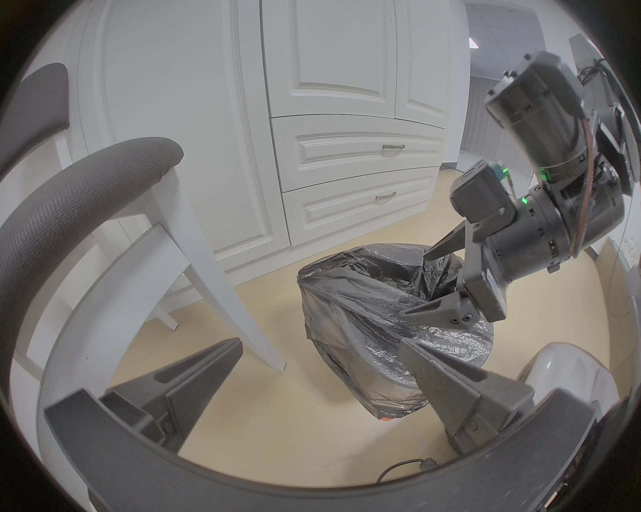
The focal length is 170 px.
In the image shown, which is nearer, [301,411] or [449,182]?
[301,411]

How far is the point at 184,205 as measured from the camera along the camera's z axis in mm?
102

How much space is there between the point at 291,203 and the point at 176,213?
0.38m

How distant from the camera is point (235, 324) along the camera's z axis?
181 millimetres

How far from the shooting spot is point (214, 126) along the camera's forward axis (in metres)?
0.26

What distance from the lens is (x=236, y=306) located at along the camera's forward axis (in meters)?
0.18

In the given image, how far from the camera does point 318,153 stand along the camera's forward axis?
15.95 inches

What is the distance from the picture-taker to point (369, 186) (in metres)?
0.55

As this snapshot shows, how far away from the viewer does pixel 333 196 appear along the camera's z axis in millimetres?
514

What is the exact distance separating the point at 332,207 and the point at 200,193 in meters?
0.37

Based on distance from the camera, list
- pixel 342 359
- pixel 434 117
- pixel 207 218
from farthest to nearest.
pixel 434 117, pixel 207 218, pixel 342 359

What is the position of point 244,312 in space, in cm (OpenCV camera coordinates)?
(-9.2, 6.8, 19.5)

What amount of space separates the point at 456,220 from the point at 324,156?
852 mm

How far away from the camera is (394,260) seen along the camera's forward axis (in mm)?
250

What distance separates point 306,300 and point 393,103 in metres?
0.61

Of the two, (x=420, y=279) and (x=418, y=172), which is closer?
(x=420, y=279)

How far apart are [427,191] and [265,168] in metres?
0.79

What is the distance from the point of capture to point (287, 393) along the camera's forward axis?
0.31 m

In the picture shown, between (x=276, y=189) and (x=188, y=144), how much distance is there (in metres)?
0.23

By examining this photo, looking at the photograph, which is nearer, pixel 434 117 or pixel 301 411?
pixel 301 411

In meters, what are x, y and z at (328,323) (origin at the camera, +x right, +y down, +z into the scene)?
(0.010, 0.082, 0.202)

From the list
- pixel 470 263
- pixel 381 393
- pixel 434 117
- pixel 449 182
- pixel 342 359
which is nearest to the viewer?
pixel 470 263

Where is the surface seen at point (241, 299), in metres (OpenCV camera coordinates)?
(-0.243, 0.133, 0.502)
